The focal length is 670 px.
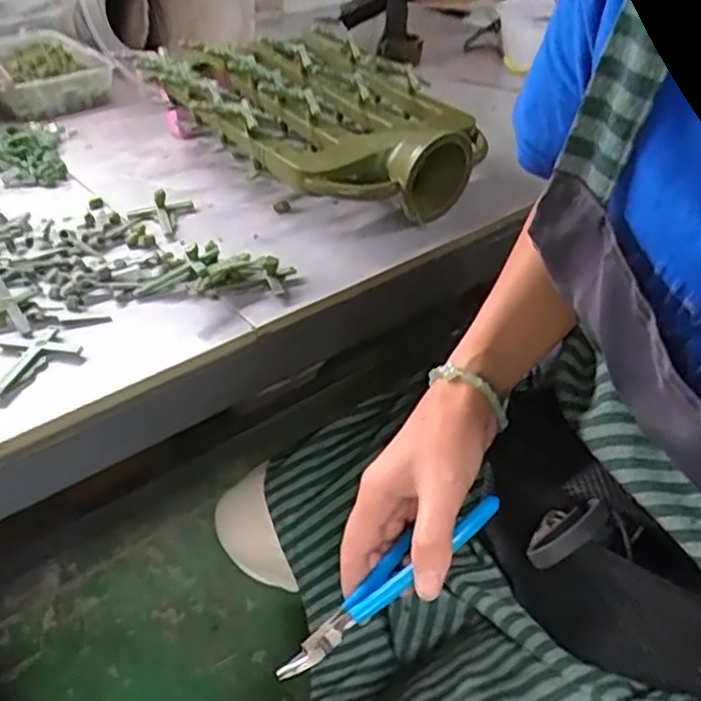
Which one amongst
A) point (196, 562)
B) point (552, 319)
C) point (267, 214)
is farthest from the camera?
point (196, 562)

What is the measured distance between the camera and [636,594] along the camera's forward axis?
15.19 inches

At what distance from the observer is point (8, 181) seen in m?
0.695

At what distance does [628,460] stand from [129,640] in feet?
3.014

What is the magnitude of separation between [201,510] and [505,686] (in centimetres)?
92.9

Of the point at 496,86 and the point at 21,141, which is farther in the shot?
the point at 496,86

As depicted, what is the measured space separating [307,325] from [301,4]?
0.884 metres

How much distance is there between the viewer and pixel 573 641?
44.0cm

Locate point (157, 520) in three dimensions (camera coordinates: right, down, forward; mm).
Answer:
(-361, 318, 1264)

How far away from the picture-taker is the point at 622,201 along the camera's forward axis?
297mm

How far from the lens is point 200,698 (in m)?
0.986

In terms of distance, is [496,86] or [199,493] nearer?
[496,86]

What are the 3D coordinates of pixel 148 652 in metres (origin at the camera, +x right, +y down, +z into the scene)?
(-0.310, 0.464, 1.038)

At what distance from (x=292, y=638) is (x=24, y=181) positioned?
2.458 ft

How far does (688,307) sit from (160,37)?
29.57 inches

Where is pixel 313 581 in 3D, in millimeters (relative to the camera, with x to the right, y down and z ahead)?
(-35, 222, 649)

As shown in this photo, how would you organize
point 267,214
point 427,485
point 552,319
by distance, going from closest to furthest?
point 427,485
point 552,319
point 267,214

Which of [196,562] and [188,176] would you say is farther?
[196,562]

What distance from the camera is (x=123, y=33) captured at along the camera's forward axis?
2.676 feet

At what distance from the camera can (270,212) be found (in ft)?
2.065

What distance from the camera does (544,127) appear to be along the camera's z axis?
16.84 inches

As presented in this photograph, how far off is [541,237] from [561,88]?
0.115 meters

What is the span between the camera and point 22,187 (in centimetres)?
68.9
